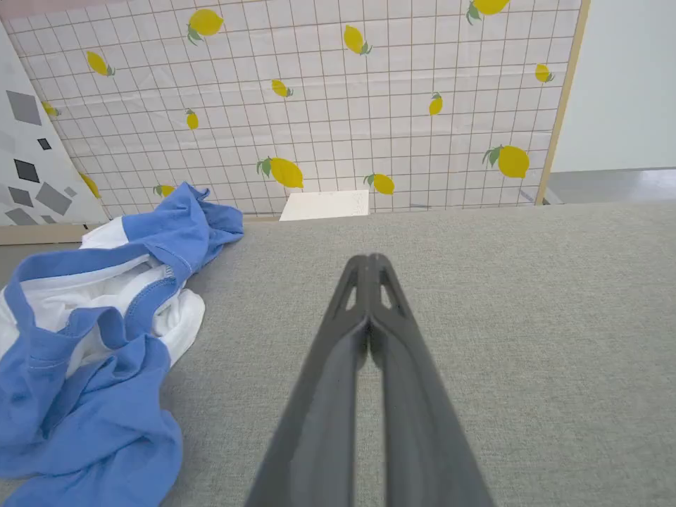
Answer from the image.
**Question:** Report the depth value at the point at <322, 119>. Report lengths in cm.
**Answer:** 84.0 centimeters

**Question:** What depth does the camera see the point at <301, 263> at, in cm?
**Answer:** 36.3 centimeters

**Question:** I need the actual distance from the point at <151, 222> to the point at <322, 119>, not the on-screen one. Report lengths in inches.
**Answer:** 23.3 inches

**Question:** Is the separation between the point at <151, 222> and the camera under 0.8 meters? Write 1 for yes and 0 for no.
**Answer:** 1

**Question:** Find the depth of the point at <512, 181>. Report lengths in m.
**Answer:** 0.893 meters

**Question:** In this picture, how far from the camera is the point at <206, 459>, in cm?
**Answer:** 21.7 centimeters

